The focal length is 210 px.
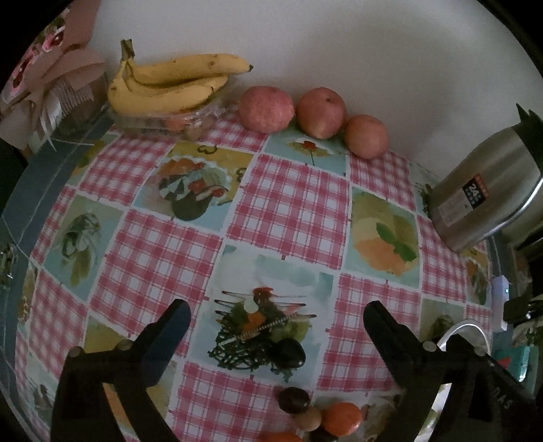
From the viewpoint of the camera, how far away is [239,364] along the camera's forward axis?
0.523 feet

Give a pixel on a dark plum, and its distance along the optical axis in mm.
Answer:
(294, 398), 136 mm

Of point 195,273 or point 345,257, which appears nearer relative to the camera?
point 195,273

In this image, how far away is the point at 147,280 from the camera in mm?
174

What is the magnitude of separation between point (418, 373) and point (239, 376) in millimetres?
152

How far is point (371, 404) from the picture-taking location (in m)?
0.153

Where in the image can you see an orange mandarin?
[340, 420]

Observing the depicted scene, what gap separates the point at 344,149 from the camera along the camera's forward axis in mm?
289

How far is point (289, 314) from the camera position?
0.604ft

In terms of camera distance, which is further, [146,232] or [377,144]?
[377,144]

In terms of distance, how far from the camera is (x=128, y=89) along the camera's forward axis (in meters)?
0.181

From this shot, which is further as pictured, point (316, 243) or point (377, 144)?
point (377, 144)

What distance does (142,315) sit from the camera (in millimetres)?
160

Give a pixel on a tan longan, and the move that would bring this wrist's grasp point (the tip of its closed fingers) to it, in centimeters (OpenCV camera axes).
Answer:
[307, 418], offset (2.8, 11.7, -0.3)

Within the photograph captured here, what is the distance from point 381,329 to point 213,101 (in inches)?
11.22

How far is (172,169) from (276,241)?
155 mm

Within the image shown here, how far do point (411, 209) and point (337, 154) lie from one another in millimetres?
138

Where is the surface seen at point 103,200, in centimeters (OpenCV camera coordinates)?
(-21.8, -5.0, 19.4)

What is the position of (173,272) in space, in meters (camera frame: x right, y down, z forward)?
(-0.098, 0.032, 0.182)

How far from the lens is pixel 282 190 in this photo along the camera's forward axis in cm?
23.2
